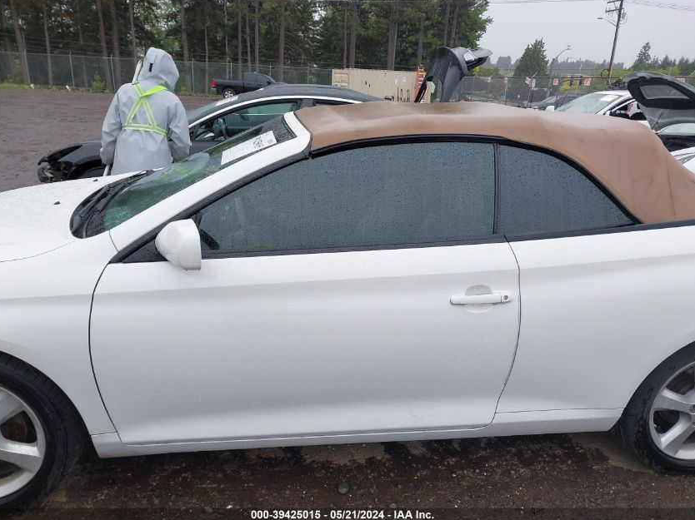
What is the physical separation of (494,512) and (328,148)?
168 centimetres

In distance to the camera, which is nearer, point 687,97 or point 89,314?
point 89,314

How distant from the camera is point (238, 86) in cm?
2579

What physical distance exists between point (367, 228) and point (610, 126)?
1286mm

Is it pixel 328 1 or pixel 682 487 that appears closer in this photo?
pixel 682 487

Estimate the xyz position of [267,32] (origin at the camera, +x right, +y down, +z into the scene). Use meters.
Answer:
(-8.00, -22.63, 52.07)

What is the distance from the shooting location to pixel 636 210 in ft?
7.29

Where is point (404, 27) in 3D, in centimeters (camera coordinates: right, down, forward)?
(572, -2341, 5254)

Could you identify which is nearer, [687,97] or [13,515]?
[13,515]

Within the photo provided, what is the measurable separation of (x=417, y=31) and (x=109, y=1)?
96.5 feet

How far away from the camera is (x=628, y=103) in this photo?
1009 cm

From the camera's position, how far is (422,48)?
177 feet

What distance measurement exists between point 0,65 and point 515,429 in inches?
1621

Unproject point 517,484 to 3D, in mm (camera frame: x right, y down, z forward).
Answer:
(772, 1024, 2390)

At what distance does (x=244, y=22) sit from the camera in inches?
1935

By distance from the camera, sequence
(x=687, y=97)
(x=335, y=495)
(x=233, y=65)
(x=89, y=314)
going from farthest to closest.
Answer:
(x=233, y=65), (x=687, y=97), (x=335, y=495), (x=89, y=314)

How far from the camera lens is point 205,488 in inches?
91.1

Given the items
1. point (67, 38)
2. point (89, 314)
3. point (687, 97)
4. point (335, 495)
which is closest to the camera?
point (89, 314)

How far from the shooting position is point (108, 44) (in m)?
44.9

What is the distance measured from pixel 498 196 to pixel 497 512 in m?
1.34

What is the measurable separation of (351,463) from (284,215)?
1.25 m

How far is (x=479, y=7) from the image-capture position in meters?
55.6

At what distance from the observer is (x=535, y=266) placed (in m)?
2.07
